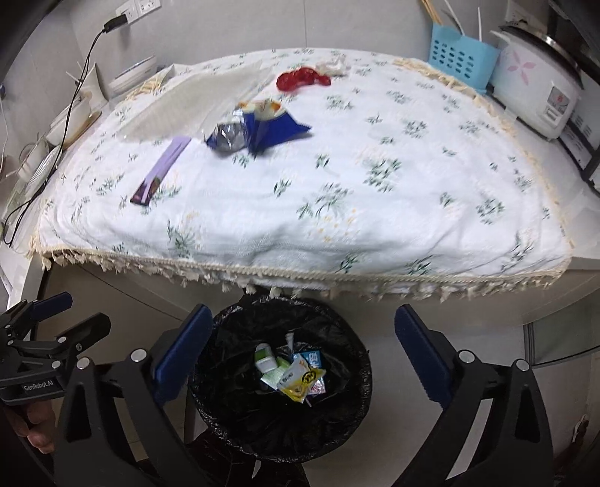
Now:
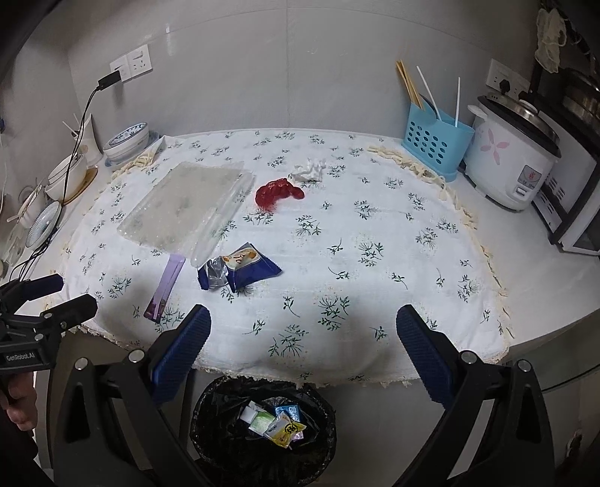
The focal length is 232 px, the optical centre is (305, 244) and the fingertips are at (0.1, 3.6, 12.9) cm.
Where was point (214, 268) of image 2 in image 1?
[226, 135]
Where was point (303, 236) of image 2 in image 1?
[334, 109]
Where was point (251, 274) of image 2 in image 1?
[273, 134]
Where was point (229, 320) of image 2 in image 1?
[241, 185]
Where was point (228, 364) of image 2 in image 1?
[234, 242]
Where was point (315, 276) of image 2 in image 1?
[354, 139]
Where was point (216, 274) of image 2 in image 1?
[229, 141]
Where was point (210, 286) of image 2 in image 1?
[219, 149]
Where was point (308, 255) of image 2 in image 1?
[342, 123]
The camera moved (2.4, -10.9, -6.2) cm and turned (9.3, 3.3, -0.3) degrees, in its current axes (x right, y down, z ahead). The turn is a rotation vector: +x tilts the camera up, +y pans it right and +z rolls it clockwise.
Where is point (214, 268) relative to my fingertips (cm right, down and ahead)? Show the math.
Match in image 1: (226, 135)
Lens distortion: too large to triangulate
Depth by eye ≈ 26.7 cm
Right of the camera ≈ -11.1 cm
Down from the camera ≈ 2.9 cm
From the fingertips = (right, down, depth) - fingertips = (-11.1, 2.9, 26.7) - (0.1, 3.6, 12.9) = (-11.2, -0.7, 13.8) cm
Between the fingers? no
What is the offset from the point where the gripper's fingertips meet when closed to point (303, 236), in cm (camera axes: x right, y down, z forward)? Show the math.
Match in image 1: (334, 109)
Lens distortion: too large to triangulate
Depth by eye ≈ 33.0 cm
Right of the camera = (x - centre x) * depth / focal length = (303 - 305) * 33.0 / 232 = -0.3 cm
Down from the camera = (y - centre y) * depth / focal length = (236 - 244) * 33.0 / 232 = -1.1 cm
From the fingertips = (right, down, depth) - fingertips = (-0.3, -1.1, 33.0) - (0.1, 3.6, 12.9) = (-0.4, -4.7, 20.1) cm
Between the fingers? no
